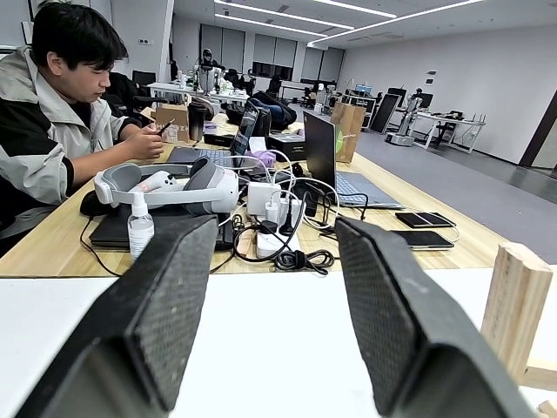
(1) In this picture, how far from the camera is point (439,205)?
Solution: ~38.6 inches
(2) Let me know the depth of point (138,367).
Solution: ~2.1 inches
(3) Camera distance of point (7,398)?
Solution: ~10.2 inches
